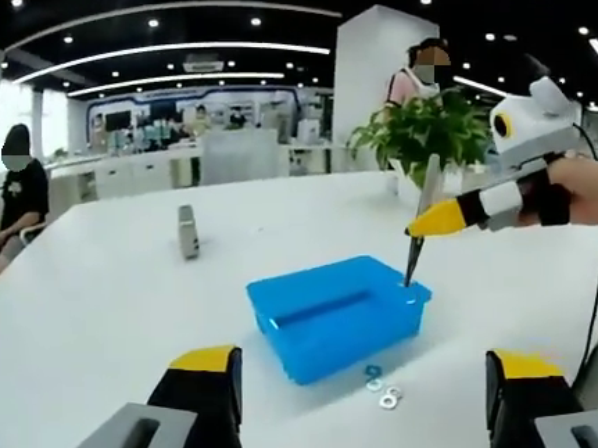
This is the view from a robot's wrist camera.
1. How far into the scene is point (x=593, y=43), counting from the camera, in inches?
roughly 65.2 in
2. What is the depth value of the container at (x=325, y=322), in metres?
roughly 0.329 m
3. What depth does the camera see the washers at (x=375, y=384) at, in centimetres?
roughly 23.7 cm
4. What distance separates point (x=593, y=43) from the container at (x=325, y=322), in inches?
roughly 173.5 in
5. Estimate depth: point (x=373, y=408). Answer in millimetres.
roughly 211 mm
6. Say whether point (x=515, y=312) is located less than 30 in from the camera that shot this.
yep
